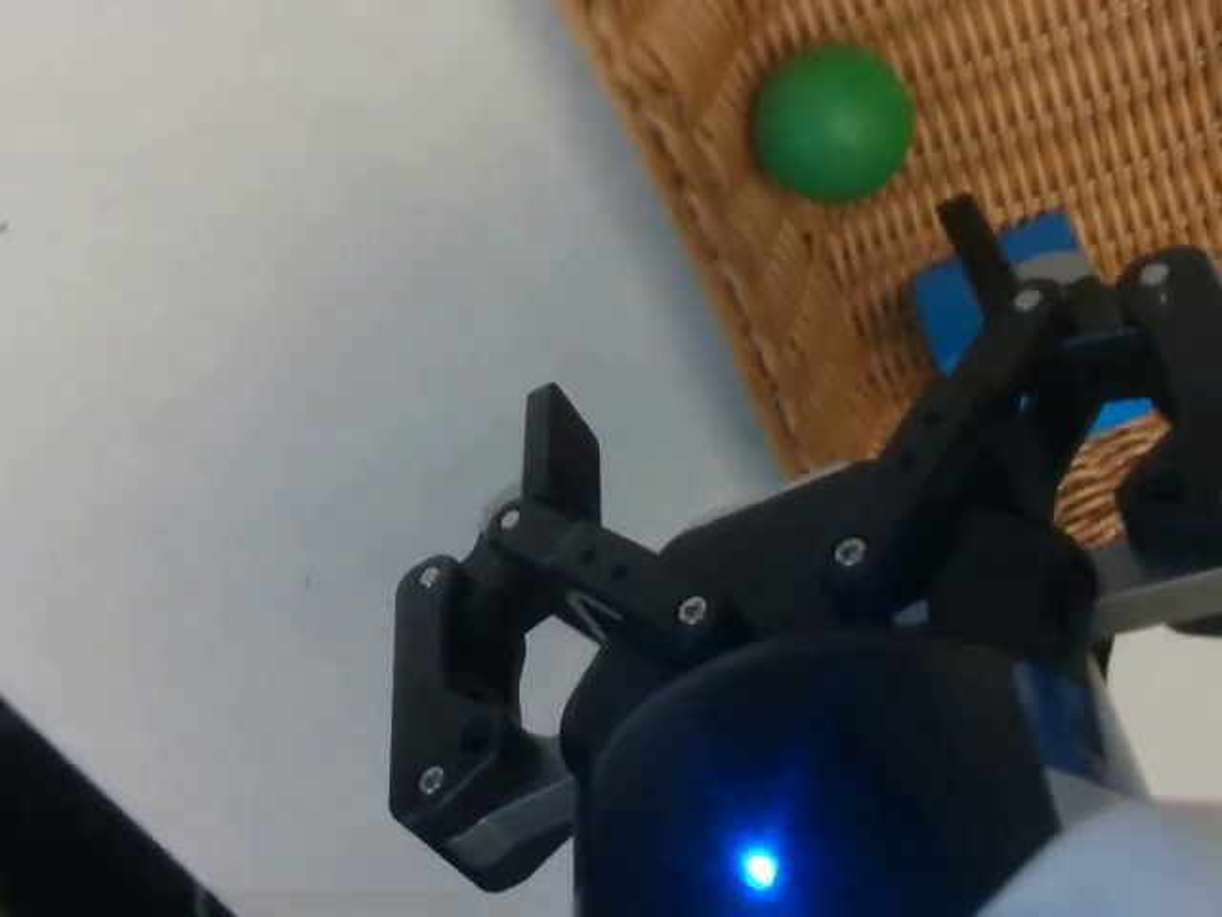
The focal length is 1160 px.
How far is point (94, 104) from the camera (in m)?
0.374
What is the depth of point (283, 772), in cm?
60.1
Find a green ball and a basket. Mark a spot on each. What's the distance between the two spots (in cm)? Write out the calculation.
Green ball: at (833, 113), depth: about 31.9 cm
Basket: at (1079, 106), depth: about 34.5 cm
Gap in the image plane: about 7.8 cm
Depth gap = 34.5 - 31.9 = 2.6 cm
Distance = sqrt(gap in the image plane^2 + depth gap^2) = sqrt(7.8^2 + 2.6^2) = 8.2 cm
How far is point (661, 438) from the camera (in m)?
0.450
